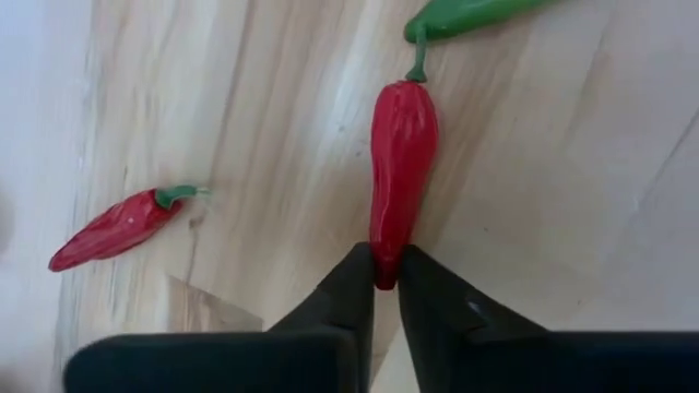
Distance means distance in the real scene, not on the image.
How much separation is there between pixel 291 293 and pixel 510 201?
0.241ft

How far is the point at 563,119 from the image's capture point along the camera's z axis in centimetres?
8.8

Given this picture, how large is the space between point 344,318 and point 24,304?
16.7cm

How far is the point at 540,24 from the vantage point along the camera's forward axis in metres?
0.085

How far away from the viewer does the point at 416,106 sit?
8.9cm

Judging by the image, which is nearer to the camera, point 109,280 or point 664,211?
point 664,211

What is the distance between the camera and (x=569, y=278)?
9.6cm

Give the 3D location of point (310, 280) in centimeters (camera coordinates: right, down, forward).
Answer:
(-1.4, 2.6, 11.5)

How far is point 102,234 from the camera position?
0.119 metres

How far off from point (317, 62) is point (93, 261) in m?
0.116

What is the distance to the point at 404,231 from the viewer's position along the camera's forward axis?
0.098 metres

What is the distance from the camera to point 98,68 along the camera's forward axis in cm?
11.7

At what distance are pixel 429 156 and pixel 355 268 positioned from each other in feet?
0.114

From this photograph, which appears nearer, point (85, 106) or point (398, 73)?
point (398, 73)

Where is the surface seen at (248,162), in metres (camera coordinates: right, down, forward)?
(-0.033, -0.012, 0.111)

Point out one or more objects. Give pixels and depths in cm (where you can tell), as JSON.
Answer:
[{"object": "green chilli", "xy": [470, 13]}, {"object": "thin red chilli", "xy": [403, 164], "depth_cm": 9.2}]

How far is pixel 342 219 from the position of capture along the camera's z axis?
0.108 m
